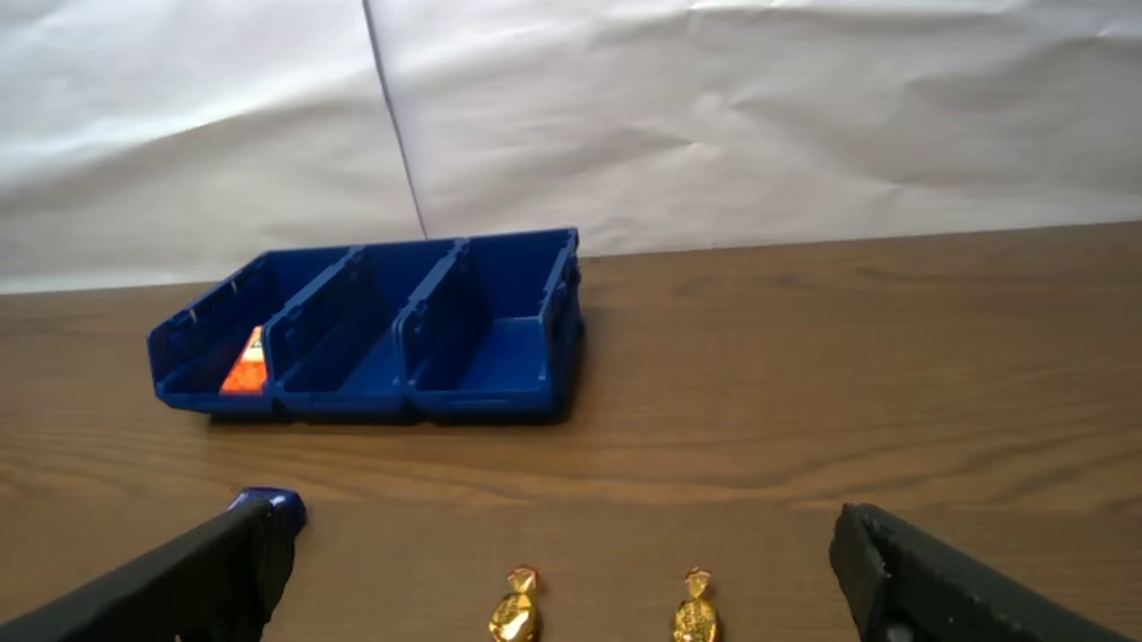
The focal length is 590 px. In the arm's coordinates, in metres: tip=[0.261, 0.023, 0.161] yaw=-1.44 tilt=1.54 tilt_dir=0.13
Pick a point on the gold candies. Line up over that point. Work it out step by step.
Gold candies: pixel (518, 609)
Going straight down, the gripper lands: below the image
Gap right in the image: about -0.049 m
Gap up in the image: about 0.094 m
Image right, in the arm's axes = (cos(yaw), sin(yaw)) = (cos(-1.44), sin(-1.44)) = (0.130, -0.991)
Image up, in the arm's axes = (-sin(yaw), cos(yaw)) = (0.991, 0.130)
Move = gap right * image right + gap up * image up = -0.049 * (0.130, -0.991) + 0.094 * (0.991, 0.130) = (0.087, 0.061) m
Target = tip + move = (0.261, 0.023) + (0.087, 0.061) = (0.348, 0.084) m
Length of the move = sqrt(0.087^2 + 0.061^2) = 0.106 m
Lined up before the move (within 0.02 m)? 0.106 >= 0.02, so no
